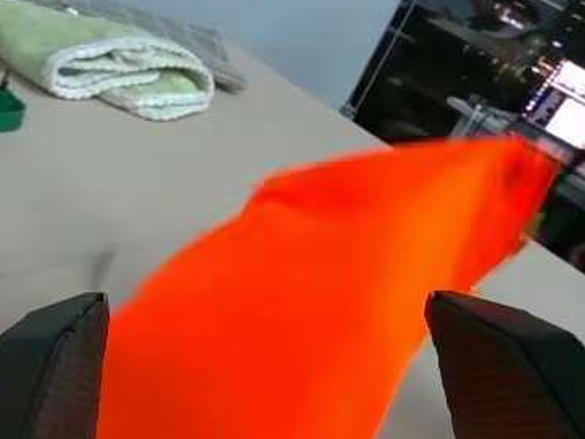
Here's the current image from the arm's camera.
**Question:** Distance of the point at (145,84) relative to the point at (60,239)?
a: 246 mm
b: 76 mm
c: 137 mm
**Answer:** a: 246 mm

**Question:** Distance of the point at (502,396) relative to the point at (134,99)?
a: 463 mm
b: 249 mm
**Answer:** a: 463 mm

**Question:** Distance of the point at (13,123) relative to the point at (464,351)?
a: 363 mm
b: 779 mm
c: 79 mm
d: 170 mm
**Answer:** a: 363 mm

**Question:** the point at (145,84) or the point at (502,396) nearer to camera
a: the point at (502,396)
b: the point at (145,84)
**Answer:** a: the point at (502,396)

**Question:** The point at (134,99) — depth?
a: 932 mm
b: 501 mm
c: 269 mm
**Answer:** b: 501 mm

**Question:** Tell me how far into the scene the point at (60,239) sits, measured from the camera.
a: 547 mm
b: 309 mm
**Answer:** b: 309 mm

**Question:** What is the distance between the camera and the point at (13,123)?
a: 186 mm
b: 386 mm
**Answer:** b: 386 mm

**Question:** what is distance of the point at (57,393) to the camera
a: 40 mm
b: 189 mm
c: 67 mm
d: 113 mm
**Answer:** c: 67 mm

